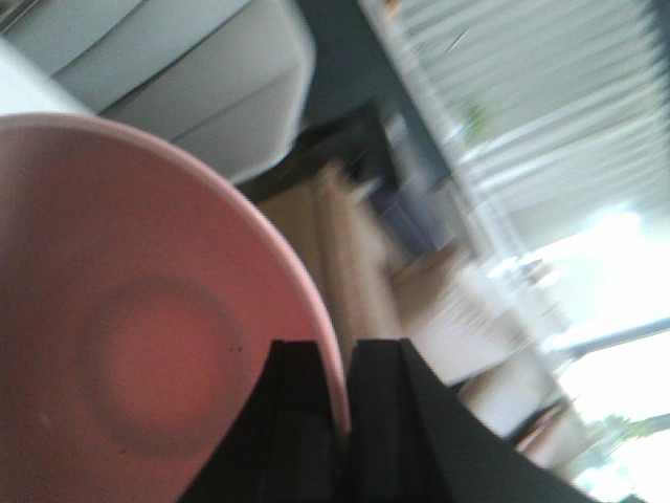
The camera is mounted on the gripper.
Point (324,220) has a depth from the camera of 151.8cm.
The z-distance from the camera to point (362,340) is 11.8cm.
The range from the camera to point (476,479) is 7.1cm.
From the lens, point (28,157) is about 12.8cm away.
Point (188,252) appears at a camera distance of 15.6cm.
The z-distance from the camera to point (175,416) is 16.7cm.
